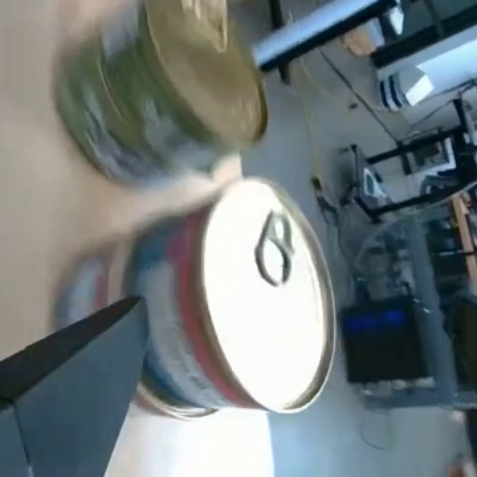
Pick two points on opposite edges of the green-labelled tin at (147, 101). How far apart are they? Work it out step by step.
True span ≈ 9.6 cm
Edge pixels: (78, 144), (241, 43)
Span in the image = √((241 − 78)² + (144 − 43)²) = 192 px
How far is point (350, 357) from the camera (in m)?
2.707
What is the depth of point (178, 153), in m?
0.195
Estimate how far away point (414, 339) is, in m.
2.513
